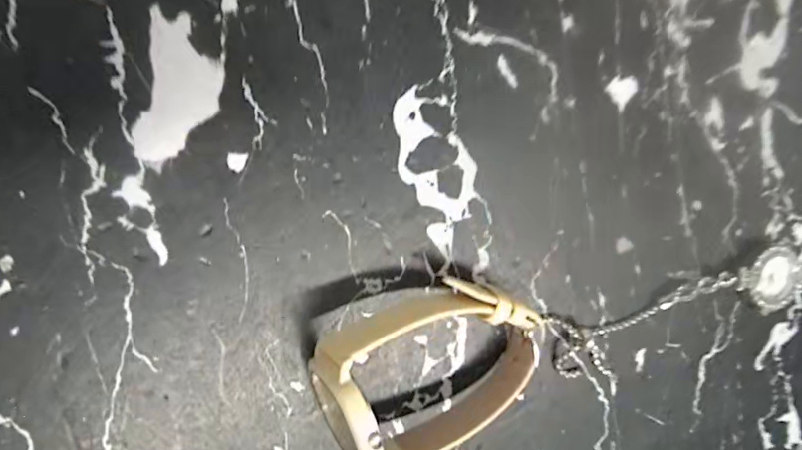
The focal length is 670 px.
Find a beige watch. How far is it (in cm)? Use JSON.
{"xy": [460, 302], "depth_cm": 21.5}
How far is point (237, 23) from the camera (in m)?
0.192
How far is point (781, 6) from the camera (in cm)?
23.3
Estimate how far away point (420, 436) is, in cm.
21.9
